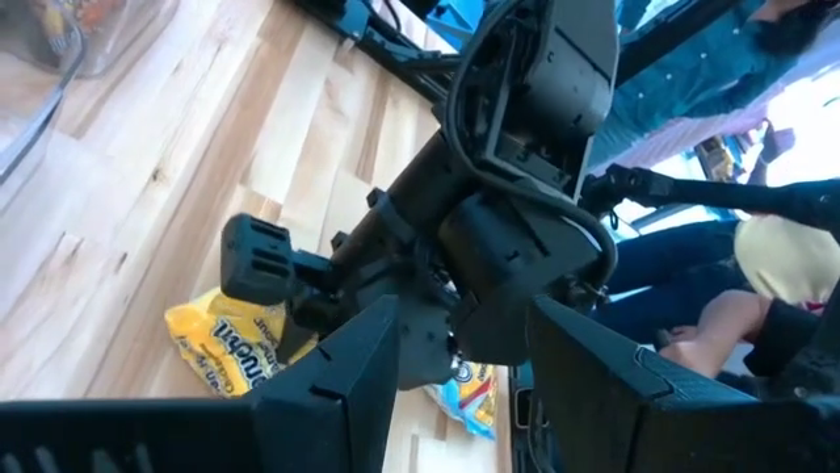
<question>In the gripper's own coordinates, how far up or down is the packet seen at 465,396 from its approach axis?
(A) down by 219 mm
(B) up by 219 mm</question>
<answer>A</answer>
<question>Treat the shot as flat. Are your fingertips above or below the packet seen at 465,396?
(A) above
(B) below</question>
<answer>A</answer>
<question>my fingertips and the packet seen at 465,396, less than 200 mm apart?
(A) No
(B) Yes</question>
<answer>A</answer>
